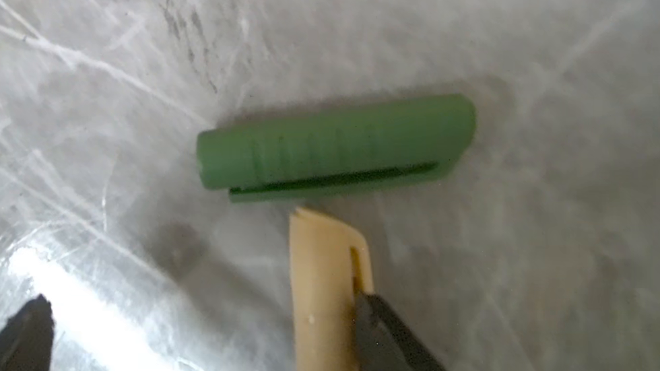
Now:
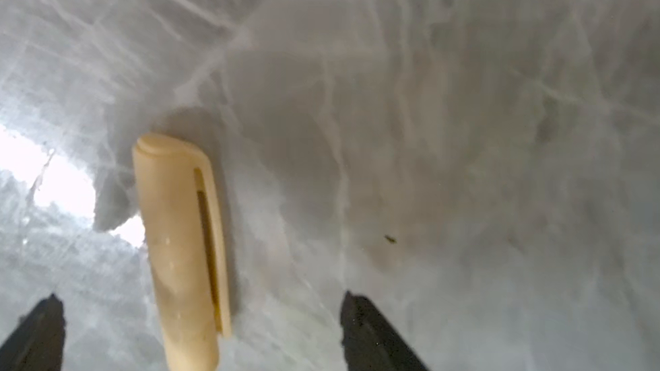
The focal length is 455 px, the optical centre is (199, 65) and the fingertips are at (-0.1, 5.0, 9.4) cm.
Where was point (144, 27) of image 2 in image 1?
[106, 278]
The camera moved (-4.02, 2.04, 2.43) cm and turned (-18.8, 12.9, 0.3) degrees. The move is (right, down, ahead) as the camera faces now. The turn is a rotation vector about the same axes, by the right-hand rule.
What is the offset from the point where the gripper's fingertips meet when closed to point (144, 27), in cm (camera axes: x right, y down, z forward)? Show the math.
In image 1: (106, 278)
Lens distortion: small
Corrected for the turn = (106, 278) rotated by (18.8, -12.9, -0.3) degrees = (7, 124)
Shift in x = 7 - 144 = -137 px
Pixels from centre = 7 - 199 = -192 px
Depth = (focal length · move right - pixels from centre · move ahead) / shift = (455 · (-4.02) - (-192) · 2.43) / (-137) = (-1829.1 - (-466.56)) / (-137) = -1362.54 / (-137) = 9.9 cm
Right of the camera = (x - centre x) · depth / focal length = (144 - 199) · 9.9 / 455 = -1.2 cm
Down from the camera = (y - centre y) · depth / focal length = (27 - 65) · 9.9 / 455 = -0.8 cm
From the fingertips = (right, down, depth) - fingertips = (-1.2, -0.8, 9.9) - (-0.1, 5.0, 9.4) = (-1.1, -5.8, 0.5) cm
Between the fingers? no
